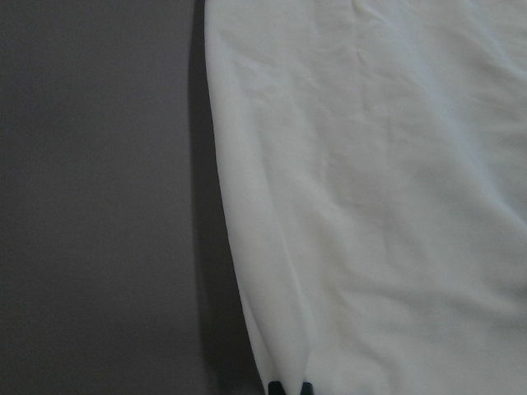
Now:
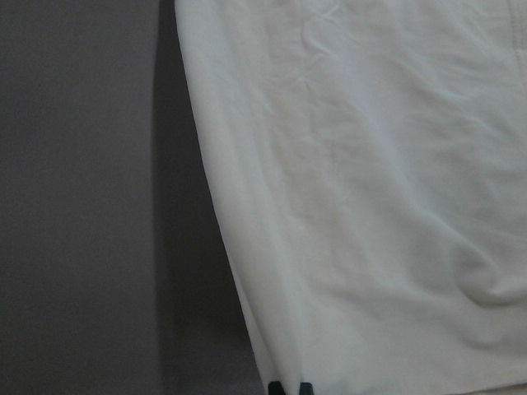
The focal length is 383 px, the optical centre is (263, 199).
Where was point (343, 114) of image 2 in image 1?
[401, 89]
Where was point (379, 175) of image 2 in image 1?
[442, 159]
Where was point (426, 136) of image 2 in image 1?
[493, 117]
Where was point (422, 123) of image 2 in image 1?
[489, 102]
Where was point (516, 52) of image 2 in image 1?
out of view
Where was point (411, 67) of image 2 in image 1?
[475, 40]
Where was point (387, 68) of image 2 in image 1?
[448, 40]
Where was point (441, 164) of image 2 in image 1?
[511, 149]
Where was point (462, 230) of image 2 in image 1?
out of view
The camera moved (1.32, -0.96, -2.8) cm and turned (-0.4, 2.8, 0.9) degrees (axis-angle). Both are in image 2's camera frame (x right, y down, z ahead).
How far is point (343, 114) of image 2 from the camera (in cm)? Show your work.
Match in image 1: (401, 89)
Lens distortion: small
Without the rotation = (401, 89) rotated by (0.4, -2.8, -0.9) degrees = (379, 86)
Parallax in x = 379 - 343 = 36 px
Pixels from centre = 379 - 263 = 116 px
Depth = (focal length * move right - pixels from centre * move ahead) / parallax = (383 * 1.32 - 116 * (-2.8)) / 36 = (505.56 - (-324.8)) / 36 = 830.36 / 36 = 23.1 cm
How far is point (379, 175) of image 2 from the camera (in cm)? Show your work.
Match in image 1: (442, 159)
Lens distortion: small
Without the rotation = (442, 159) rotated by (0.4, -2.8, -0.9) degrees = (419, 155)
Parallax in x = 419 - 379 = 40 px
Pixels from centre = 419 - 263 = 156 px
Depth = (focal length * move right - pixels from centre * move ahead) / parallax = (383 * 1.32 - 156 * (-2.8)) / 40 = (505.56 - (-436.8)) / 40 = 942.36 / 40 = 23.6 cm
